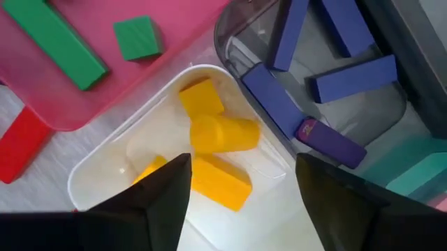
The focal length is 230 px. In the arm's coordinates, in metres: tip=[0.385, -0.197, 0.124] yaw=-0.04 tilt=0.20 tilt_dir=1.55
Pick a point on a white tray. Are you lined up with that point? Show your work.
White tray: at (104, 174)
Where the gripper would land: (236, 134)
Offset right in the picture ≈ -0.110 m
Offset up in the picture ≈ -0.037 m
Picture right, in the arm's axes = (cos(yaw), sin(yaw)) = (cos(-0.04), sin(-0.04)) = (0.999, -0.040)
Picture up, in the arm's axes = (-sin(yaw), cos(yaw)) = (0.040, 0.999)
Move = offset right × picture right + offset up × picture up = -0.110 × (0.999, -0.040) + (-0.037) × (0.040, 0.999) = (-0.111, -0.033) m
New position = tip + move = (0.385, -0.197) + (-0.111, -0.033) = (0.274, -0.230) m
Distance to move = √((-0.111)² + (-0.033)²) = 0.116 m
Lined up (within 0.02 m)? 0.116 ≥ 0.02, so no
